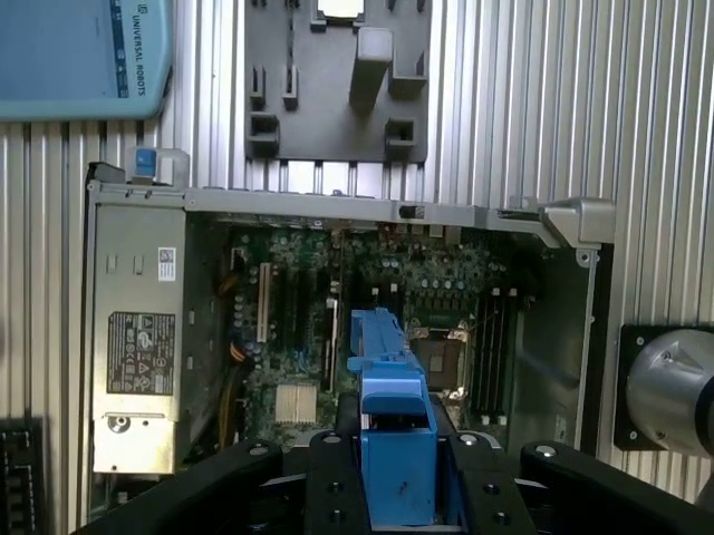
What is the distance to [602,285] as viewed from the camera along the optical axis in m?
0.357

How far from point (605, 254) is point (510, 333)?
0.577 ft

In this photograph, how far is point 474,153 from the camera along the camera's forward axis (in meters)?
0.512

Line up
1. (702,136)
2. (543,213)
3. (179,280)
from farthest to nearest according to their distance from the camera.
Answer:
(702,136)
(543,213)
(179,280)

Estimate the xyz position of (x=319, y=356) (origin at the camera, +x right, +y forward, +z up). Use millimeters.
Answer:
(-41, 495, -94)

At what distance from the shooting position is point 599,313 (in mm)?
359

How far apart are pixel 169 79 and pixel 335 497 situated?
51.7 centimetres

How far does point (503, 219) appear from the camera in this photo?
364 mm

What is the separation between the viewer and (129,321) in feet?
1.096

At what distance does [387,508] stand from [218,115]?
18.60 inches

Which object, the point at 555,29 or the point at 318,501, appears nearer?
the point at 318,501

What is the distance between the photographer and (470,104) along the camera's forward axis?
508mm

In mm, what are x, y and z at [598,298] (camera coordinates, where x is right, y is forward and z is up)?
(199, 358, -21)

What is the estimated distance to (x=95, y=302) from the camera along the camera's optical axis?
331 mm

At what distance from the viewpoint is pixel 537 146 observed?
516 mm

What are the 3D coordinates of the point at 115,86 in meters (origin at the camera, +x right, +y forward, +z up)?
(-0.251, 0.452, 0.194)

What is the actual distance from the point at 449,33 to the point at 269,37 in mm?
205

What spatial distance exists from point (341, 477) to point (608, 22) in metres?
0.626

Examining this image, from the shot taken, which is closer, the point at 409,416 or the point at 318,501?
the point at 318,501

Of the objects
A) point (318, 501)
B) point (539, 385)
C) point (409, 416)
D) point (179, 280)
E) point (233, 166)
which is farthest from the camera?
point (233, 166)

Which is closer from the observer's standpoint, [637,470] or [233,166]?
[233,166]

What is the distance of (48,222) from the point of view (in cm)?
48.9

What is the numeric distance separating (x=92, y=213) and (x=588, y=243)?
0.388 m
